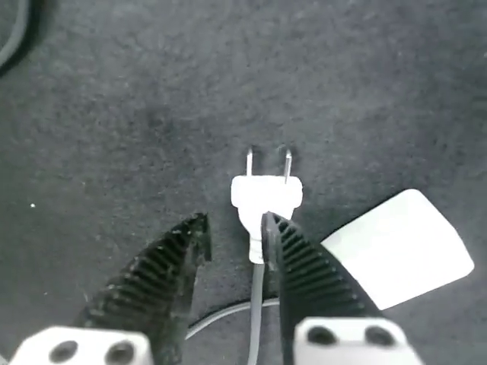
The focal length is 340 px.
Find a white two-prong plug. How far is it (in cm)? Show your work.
Pixel: (257, 194)
Opposite edges: (234, 206), (298, 206)
Apparent size = 298 − 234 = 64 px
Physical size ≈ 2.2 cm
Depth = focal length × physical size ÷ apparent size = 340 × 2.2 ÷ 64 = 11.7 cm
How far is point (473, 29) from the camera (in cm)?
8.5
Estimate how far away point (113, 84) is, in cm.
10.2
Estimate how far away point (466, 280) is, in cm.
13.3
